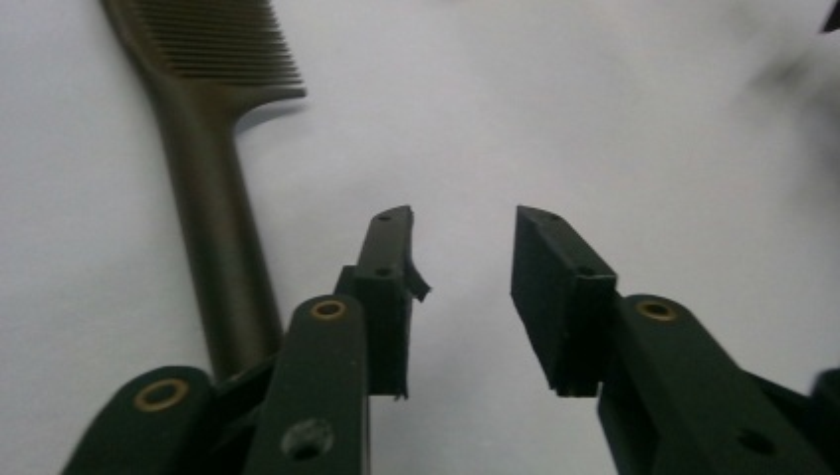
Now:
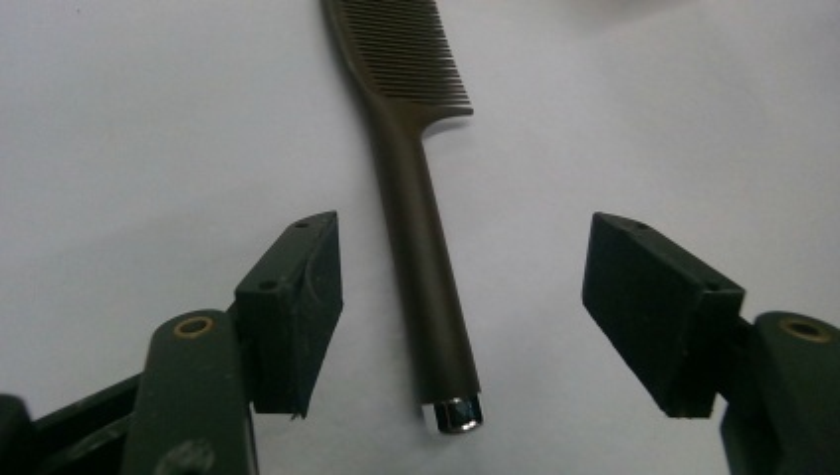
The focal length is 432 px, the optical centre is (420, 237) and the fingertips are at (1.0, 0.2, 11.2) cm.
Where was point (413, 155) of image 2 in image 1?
[216, 149]
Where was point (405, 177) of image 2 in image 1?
[206, 177]
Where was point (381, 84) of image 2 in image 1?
[174, 61]
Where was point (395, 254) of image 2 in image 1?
[192, 262]
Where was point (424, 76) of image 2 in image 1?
[240, 51]
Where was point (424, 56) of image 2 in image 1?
[240, 26]
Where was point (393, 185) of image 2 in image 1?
[190, 188]
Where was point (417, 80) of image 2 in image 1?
[228, 56]
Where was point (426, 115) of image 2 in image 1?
[241, 99]
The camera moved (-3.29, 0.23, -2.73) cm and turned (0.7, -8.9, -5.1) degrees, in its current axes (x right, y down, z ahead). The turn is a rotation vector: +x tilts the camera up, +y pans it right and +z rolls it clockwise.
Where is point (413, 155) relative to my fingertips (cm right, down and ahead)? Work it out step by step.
In image 1: (216, 149)
Lens distortion: small
With the camera's turn undone = (216, 149) rotated by (-0.7, 8.9, 5.1) degrees = (301, 145)
Parallax in x = 301 - 413 = -112 px
Pixels from centre = 301 - 420 = -119 px
Depth = (focal length * move right - pixels from centre * move ahead) / parallax = (432 * (-3.29) - (-119) * (-2.73)) / (-112) = (-1421.28 - 324.87) / (-112) = -1746.15 / (-112) = 15.6 cm
Right of the camera = (x - centre x) * depth / focal length = (413 - 420) * 15.6 / 432 = -0.3 cm
Down from the camera = (y - centre y) * depth / focal length = (155 - 237) * 15.6 / 432 = -3.0 cm
From the fingertips = (right, down, depth) - fingertips = (-0.3, -3.0, 15.6) - (1.0, 0.2, 11.2) = (-1.3, -3.2, 4.4) cm
Between the fingers? no
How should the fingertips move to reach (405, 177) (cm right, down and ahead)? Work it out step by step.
In image 1: (206, 177)
Lens distortion: small
With the camera's turn undone = (206, 177) rotated by (-0.7, 8.9, 5.1) degrees = (290, 171)
Parallax in x = 290 - 405 = -115 px
Pixels from centre = 290 - 420 = -130 px
Depth = (focal length * move right - pixels from centre * move ahead) / parallax = (432 * (-3.29) - (-130) * (-2.73)) / (-115) = (-1421.28 - 354.9) / (-115) = -1776.18 / (-115) = 15.4 cm
Right of the camera = (x - centre x) * depth / focal length = (405 - 420) * 15.4 / 432 = -0.5 cm
Down from the camera = (y - centre y) * depth / focal length = (177 - 237) * 15.4 / 432 = -2.1 cm
From the fingertips = (right, down, depth) - fingertips = (-0.5, -2.1, 15.4) - (1.0, 0.2, 11.2) = (-1.5, -2.3, 4.2) cm
Between the fingers? no
